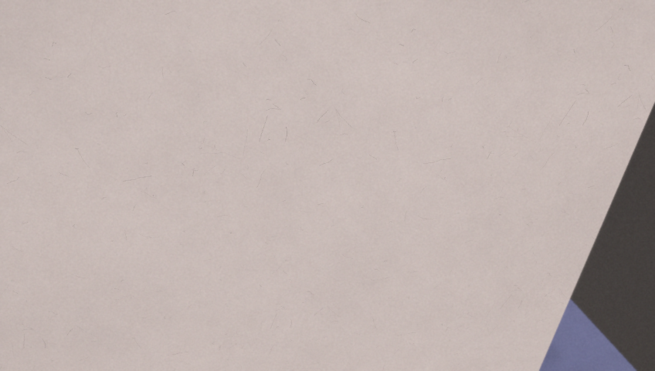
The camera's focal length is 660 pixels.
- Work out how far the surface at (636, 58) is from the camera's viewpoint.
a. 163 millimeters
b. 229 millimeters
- a.
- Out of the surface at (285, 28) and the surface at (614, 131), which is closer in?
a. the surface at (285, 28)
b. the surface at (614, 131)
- a.
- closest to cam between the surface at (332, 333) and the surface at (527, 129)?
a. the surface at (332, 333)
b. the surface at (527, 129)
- b.
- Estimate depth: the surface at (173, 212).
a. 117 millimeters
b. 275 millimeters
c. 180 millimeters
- c.
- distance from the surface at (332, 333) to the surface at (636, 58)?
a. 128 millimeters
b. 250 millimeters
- a.
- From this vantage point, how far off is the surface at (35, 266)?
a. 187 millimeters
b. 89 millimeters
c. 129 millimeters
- a.
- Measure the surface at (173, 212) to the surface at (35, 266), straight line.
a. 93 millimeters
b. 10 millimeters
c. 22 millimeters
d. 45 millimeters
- d.
